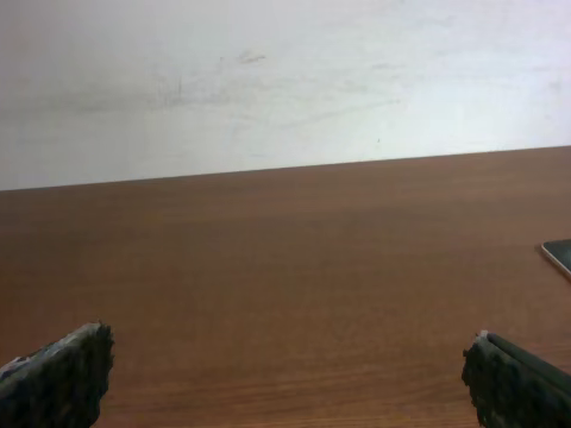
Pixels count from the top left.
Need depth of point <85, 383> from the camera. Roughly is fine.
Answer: 0.09 m.
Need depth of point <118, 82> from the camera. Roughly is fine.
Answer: 0.56 m.
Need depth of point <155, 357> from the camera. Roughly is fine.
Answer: 0.31 m.
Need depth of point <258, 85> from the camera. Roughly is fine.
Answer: 0.56 m.
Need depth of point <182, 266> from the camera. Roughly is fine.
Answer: 0.41 m.
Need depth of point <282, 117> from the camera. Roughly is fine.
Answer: 0.58 m.
